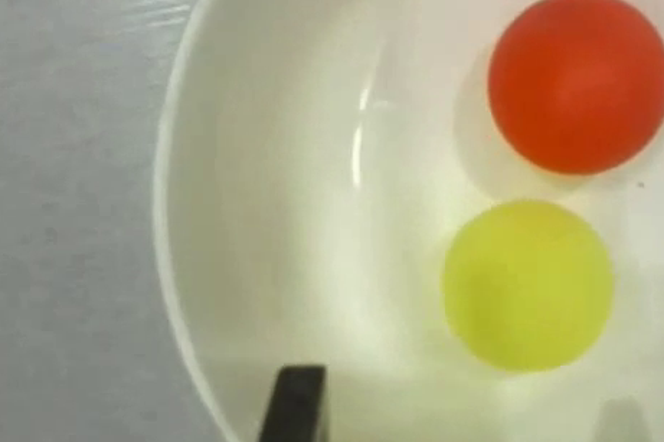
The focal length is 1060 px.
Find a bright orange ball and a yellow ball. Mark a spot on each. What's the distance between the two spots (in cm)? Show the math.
Bright orange ball: at (581, 77), depth ≈ 22.4 cm
Yellow ball: at (530, 281), depth ≈ 24.2 cm
Gap across the image ≈ 4.4 cm
Depth gap = 24.2 - 22.4 = 1.8 cm
Straight-line distance = √(gap across the image² + depth gap²) = √(4.4² + 1.8²) = 4.8 cm
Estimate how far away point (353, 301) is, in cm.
25.7
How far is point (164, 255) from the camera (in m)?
0.197
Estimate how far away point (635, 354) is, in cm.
26.5
